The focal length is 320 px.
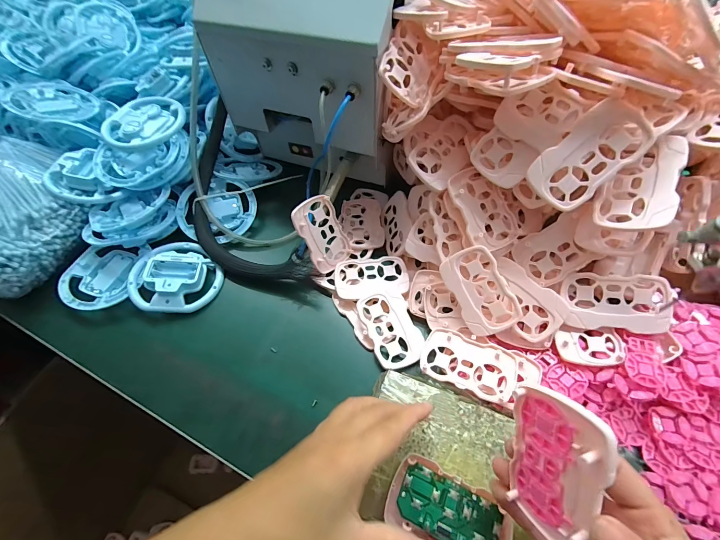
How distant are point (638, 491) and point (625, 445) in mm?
130

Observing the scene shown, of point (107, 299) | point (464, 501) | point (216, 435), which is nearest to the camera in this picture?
point (464, 501)

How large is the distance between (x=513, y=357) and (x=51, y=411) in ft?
2.788

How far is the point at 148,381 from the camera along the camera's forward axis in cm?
33.7

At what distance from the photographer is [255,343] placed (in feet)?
1.169

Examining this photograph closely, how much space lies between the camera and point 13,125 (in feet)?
1.718

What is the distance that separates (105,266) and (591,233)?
1.848 ft

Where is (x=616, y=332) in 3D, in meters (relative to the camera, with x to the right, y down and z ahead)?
(0.248, 0.061, 0.306)

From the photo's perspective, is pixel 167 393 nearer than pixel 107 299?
Yes

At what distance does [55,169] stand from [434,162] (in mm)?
483

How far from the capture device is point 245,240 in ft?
1.461

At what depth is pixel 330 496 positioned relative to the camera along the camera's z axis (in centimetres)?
17.8

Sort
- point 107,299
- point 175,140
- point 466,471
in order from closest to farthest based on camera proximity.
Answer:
1. point 466,471
2. point 107,299
3. point 175,140

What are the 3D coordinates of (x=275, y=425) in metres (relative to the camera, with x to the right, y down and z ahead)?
(-0.082, 0.150, 0.306)

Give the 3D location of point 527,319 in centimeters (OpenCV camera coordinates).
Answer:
(17.2, 5.1, 32.6)

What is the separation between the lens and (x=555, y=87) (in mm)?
272

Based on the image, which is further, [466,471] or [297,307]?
[297,307]

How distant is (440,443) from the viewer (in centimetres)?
27.5

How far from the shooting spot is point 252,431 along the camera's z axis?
0.305m

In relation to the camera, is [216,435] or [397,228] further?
[397,228]

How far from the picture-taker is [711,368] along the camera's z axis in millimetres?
280

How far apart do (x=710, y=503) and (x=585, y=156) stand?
30.1 cm

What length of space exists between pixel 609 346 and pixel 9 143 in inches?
33.14
